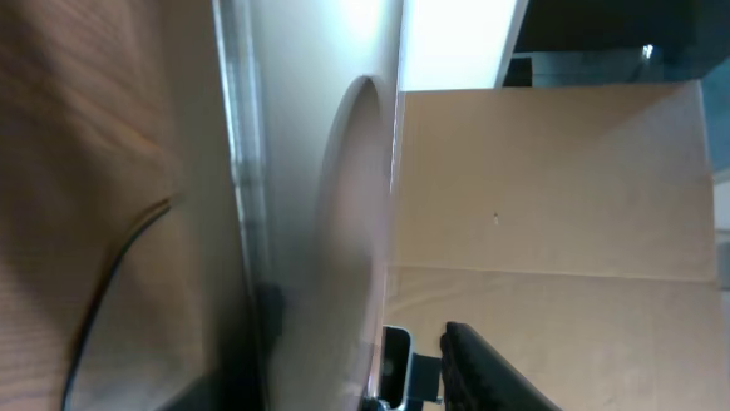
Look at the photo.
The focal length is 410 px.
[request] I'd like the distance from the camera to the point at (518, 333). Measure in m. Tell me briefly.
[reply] The camera is 0.83 m from the point at (518, 333).
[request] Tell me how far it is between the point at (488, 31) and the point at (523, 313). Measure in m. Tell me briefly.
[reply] Estimated: 0.55 m.
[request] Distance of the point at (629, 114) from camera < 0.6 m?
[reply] no
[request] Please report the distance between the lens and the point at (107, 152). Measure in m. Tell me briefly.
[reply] Its depth is about 0.30 m.
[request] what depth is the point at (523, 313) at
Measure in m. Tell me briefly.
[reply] 0.83 m.
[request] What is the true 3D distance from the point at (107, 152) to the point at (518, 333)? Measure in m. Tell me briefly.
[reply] The distance is about 0.79 m.
